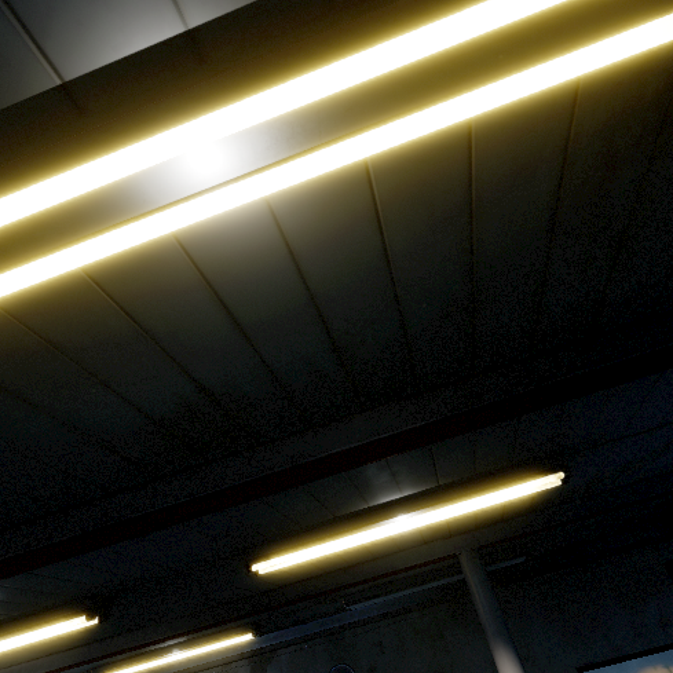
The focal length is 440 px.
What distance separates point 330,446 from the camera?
96.7 inches

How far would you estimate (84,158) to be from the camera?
43.9 inches

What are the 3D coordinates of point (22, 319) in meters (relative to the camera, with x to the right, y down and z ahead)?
(-1.11, -0.05, 1.57)

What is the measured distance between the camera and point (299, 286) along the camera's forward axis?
1730mm

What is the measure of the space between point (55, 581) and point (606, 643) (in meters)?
8.55

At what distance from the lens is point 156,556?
12.1ft

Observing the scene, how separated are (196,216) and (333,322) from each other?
859 millimetres

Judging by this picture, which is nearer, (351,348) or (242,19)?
(242,19)

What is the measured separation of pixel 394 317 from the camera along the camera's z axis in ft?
6.50

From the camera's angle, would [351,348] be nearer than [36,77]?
No

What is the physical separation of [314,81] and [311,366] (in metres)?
1.32

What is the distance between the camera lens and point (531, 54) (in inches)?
45.7

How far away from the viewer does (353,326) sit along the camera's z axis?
1971mm

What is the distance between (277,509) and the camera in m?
3.44

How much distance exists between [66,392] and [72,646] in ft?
19.4

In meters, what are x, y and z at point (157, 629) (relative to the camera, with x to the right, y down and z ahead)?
(-2.38, 3.90, 5.57)

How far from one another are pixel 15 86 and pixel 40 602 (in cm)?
468

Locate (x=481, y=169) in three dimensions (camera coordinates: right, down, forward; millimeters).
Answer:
(482, -549, 1516)

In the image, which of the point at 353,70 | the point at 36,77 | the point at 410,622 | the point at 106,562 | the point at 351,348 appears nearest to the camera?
the point at 353,70

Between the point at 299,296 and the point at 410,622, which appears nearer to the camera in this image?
the point at 299,296

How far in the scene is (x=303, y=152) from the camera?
122cm

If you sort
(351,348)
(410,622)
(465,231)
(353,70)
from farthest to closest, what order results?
1. (410,622)
2. (351,348)
3. (465,231)
4. (353,70)

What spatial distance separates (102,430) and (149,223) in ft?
4.59
